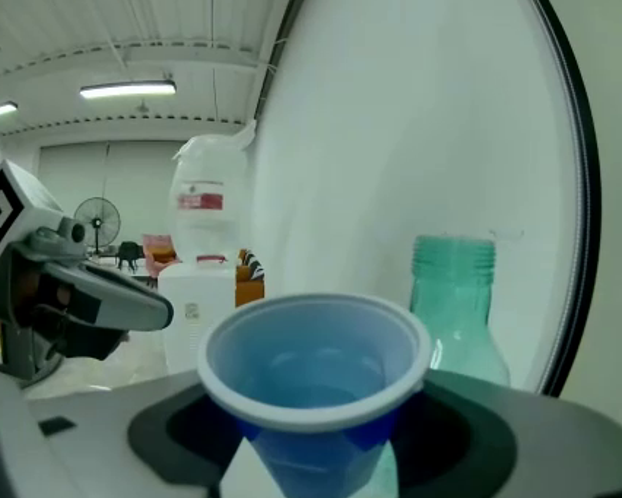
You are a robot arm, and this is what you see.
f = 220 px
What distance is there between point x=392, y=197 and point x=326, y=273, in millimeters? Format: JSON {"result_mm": 341}
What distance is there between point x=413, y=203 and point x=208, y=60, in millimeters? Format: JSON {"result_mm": 2783}
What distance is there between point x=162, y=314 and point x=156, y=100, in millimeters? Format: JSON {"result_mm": 4251}
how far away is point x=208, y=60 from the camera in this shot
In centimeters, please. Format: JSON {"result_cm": 182.9}
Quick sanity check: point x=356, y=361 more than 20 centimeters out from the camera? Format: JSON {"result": false}
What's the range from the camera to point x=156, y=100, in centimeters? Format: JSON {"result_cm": 271.1}
